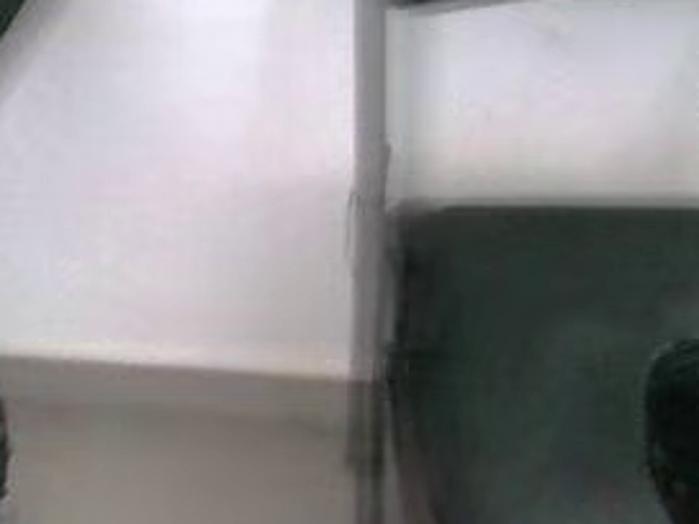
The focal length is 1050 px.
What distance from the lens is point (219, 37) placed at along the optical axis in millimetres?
805

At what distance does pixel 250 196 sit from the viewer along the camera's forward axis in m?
0.896

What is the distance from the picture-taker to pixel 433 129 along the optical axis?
83.4 cm

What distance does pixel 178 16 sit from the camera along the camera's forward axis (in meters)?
0.797

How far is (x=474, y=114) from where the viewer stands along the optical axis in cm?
82.6

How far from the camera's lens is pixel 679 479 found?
3.94 inches
